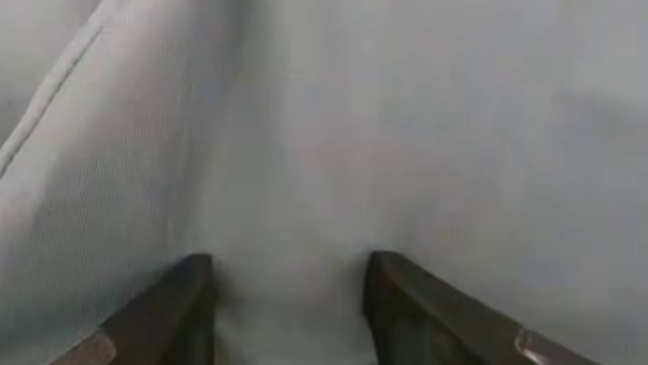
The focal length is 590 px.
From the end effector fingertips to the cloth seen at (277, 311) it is 6mm.
